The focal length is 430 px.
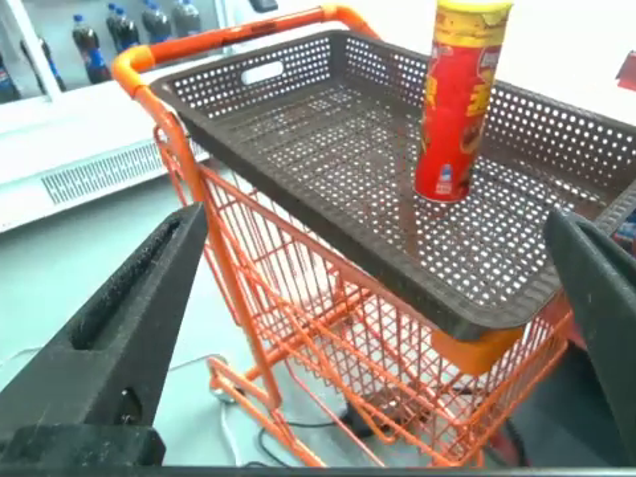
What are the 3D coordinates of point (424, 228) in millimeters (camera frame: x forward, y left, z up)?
(449, -112, 10)

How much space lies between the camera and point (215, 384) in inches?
42.21

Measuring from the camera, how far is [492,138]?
53.3 centimetres

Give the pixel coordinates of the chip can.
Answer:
(459, 100)

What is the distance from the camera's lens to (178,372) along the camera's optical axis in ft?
3.761

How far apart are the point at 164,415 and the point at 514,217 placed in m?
0.967

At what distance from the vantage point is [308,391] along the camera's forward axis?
0.993 m

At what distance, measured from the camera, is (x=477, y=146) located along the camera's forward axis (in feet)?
1.426

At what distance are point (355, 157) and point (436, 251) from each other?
0.174 meters

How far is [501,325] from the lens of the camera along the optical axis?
0.249 m

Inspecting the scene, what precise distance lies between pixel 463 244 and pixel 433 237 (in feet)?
0.097

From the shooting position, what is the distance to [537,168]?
1.666 feet

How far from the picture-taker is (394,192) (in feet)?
1.611

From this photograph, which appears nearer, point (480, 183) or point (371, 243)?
point (371, 243)

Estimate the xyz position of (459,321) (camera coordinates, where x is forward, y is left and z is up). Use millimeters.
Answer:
(260, -86, -51)

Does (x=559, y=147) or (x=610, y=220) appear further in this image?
(x=559, y=147)

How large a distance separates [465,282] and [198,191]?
1.053 ft
